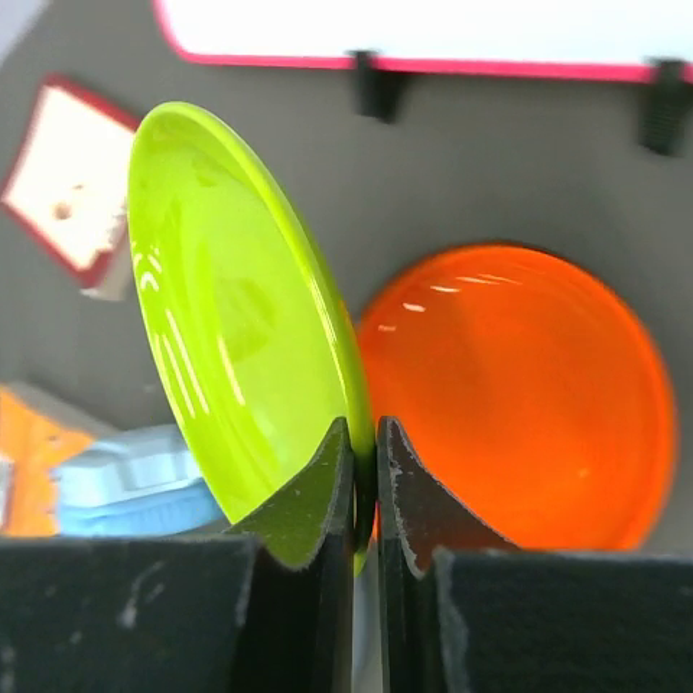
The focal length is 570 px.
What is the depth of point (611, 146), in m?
0.243
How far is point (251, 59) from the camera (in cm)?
33.3
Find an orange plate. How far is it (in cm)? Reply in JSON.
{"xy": [523, 378], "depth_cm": 24.7}
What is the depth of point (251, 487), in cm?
21.0
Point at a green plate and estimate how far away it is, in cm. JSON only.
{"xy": [247, 324], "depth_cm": 19.9}
